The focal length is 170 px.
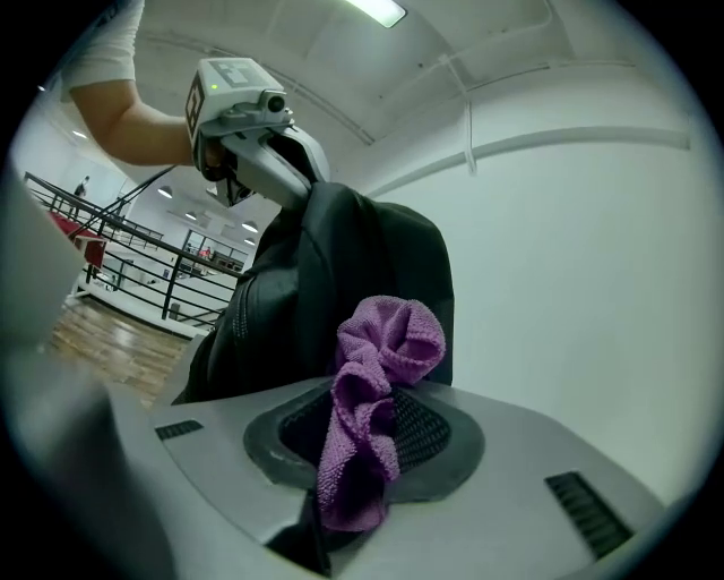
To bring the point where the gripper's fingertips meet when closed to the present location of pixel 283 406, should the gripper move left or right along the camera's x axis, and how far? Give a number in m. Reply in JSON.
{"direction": "left", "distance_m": 0.029}

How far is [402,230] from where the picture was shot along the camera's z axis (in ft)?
0.386

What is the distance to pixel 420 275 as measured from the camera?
12.3 centimetres

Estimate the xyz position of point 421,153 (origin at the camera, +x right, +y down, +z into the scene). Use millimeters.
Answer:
(413, -1036, 1045)

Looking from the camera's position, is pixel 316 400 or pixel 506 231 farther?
pixel 506 231

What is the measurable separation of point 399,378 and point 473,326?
0.574 m

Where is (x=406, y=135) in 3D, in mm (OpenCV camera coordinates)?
(408, -1582, 1351)

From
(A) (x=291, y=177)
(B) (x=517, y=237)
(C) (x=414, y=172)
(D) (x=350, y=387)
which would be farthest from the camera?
(C) (x=414, y=172)

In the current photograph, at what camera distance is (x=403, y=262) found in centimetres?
12.0

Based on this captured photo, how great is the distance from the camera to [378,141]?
186.5 centimetres

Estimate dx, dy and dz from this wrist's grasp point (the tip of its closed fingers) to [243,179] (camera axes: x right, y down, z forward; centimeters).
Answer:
(-10.1, -15.1, 0.9)

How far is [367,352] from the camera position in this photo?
0.099 meters

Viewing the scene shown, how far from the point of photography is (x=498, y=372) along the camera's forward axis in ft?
1.386

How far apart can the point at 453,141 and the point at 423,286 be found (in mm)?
1312

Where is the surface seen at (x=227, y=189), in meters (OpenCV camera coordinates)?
(-0.161, -0.118, 0.149)

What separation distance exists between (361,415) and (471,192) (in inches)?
38.43

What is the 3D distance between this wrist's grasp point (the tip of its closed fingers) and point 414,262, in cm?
8.7

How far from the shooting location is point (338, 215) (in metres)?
0.107

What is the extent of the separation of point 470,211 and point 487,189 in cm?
14.4

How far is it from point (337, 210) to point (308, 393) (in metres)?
0.111

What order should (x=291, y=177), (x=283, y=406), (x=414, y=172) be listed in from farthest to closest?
(x=414, y=172) → (x=291, y=177) → (x=283, y=406)

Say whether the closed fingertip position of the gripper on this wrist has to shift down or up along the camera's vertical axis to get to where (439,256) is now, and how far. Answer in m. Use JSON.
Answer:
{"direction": "up", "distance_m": 0.080}

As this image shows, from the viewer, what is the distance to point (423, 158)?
100.2 cm

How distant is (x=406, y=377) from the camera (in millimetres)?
88

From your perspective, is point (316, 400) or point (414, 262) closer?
point (316, 400)

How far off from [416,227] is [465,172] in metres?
1.007
